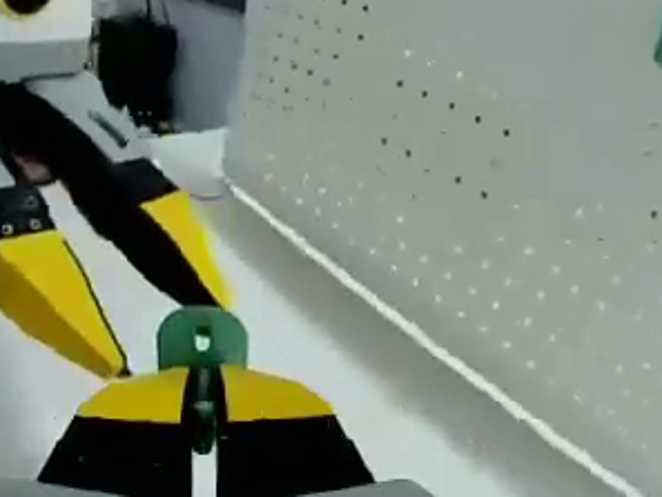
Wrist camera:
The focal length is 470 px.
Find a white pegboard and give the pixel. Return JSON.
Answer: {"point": [533, 157]}
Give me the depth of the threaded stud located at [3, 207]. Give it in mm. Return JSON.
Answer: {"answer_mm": null}
